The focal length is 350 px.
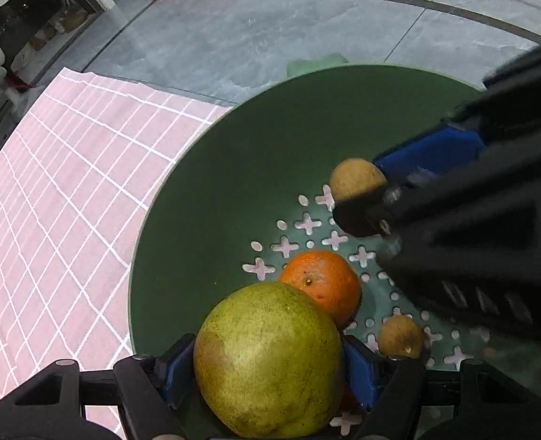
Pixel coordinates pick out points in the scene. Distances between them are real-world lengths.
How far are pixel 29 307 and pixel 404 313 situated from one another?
328mm

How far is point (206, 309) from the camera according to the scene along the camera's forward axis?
175 mm

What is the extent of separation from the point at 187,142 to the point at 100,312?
152 millimetres

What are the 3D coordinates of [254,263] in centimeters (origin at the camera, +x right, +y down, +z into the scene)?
(-0.9, 2.4, 19.6)

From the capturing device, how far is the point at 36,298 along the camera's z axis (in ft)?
0.911

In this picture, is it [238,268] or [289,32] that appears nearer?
[238,268]

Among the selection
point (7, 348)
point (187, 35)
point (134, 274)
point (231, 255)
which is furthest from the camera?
point (187, 35)

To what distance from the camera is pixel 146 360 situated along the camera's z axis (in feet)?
0.337

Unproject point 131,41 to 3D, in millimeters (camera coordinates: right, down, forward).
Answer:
(-688, -916, 1504)

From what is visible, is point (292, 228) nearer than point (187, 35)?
Yes

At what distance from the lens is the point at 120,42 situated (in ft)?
5.154

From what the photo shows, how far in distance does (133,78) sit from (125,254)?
1.268 metres

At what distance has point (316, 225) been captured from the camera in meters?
0.199

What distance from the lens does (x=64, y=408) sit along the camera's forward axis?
63 millimetres

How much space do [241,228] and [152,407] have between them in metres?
0.133

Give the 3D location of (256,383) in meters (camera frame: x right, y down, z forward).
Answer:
(-0.005, 0.054, 0.107)

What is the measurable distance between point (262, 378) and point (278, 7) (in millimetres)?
1304

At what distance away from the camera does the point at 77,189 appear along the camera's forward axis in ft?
1.055

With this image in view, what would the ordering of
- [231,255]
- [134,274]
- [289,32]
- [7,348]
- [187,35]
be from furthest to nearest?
[187,35]
[289,32]
[7,348]
[231,255]
[134,274]

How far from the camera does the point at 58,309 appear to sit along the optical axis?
0.846 feet

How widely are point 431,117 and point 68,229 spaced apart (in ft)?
1.029

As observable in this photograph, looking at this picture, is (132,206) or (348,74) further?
(132,206)

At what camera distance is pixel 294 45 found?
96.1 centimetres
